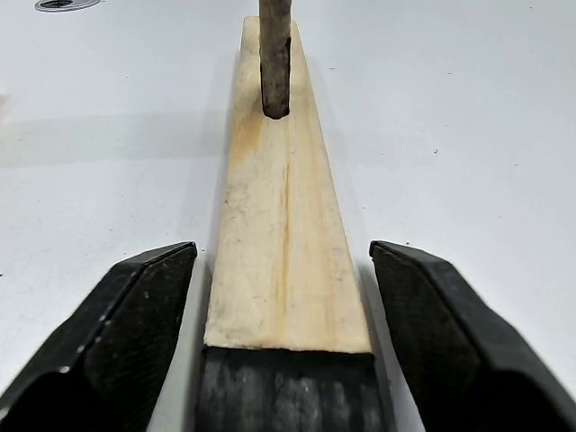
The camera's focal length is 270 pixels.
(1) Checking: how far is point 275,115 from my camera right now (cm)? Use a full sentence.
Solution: The range from the camera to point 275,115 is 11.1 centimetres.
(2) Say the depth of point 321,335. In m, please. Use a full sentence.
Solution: Point 321,335 has a depth from the camera of 0.065 metres.
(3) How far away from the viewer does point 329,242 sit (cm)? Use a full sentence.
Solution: The distance between the lens and point 329,242 is 8.1 centimetres.
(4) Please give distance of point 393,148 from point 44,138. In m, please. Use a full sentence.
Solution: The direct distance between point 393,148 and point 44,138 works out to 0.189 metres.
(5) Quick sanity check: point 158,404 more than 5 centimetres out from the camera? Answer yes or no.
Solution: yes
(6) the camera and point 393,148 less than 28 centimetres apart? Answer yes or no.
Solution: yes
